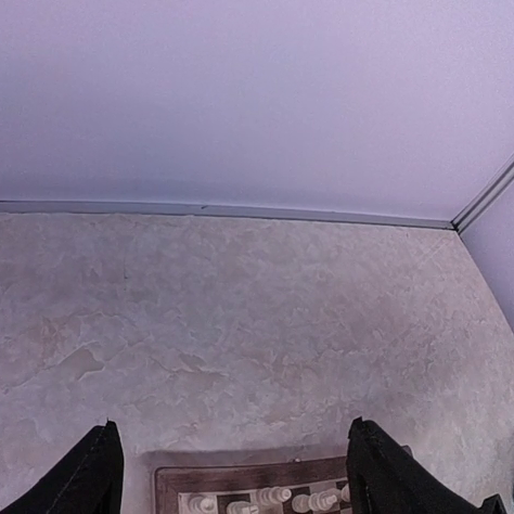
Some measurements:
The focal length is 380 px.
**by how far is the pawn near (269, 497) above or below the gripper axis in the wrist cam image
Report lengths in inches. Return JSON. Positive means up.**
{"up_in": -9.3}

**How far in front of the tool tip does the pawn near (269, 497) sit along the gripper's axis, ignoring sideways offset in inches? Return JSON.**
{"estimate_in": 4.2}

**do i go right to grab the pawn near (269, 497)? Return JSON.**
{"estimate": true}

